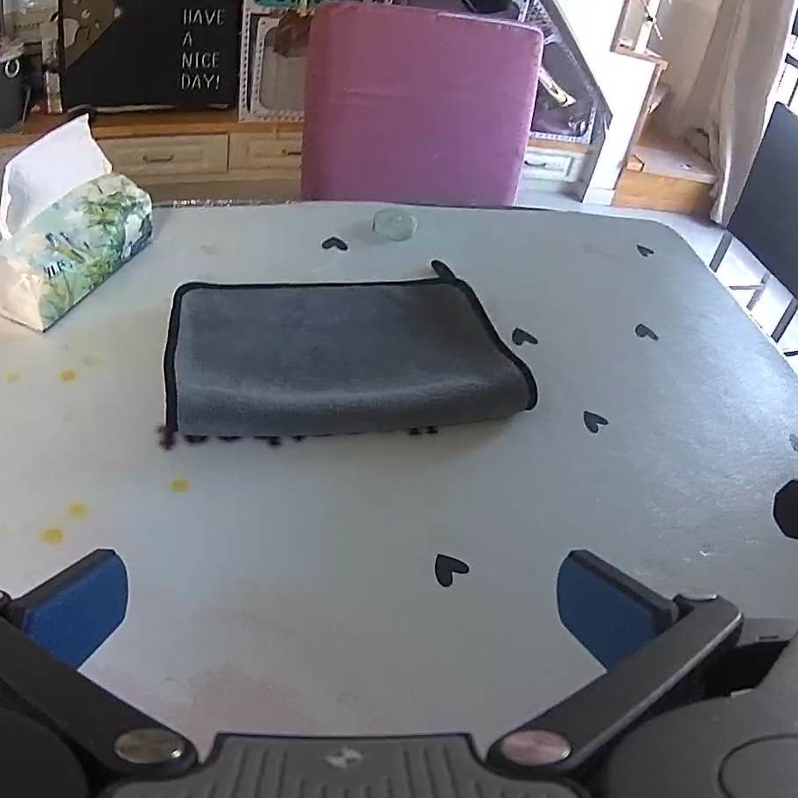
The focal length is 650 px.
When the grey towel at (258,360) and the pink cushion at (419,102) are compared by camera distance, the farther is the pink cushion.
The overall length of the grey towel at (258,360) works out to 291 millimeters.
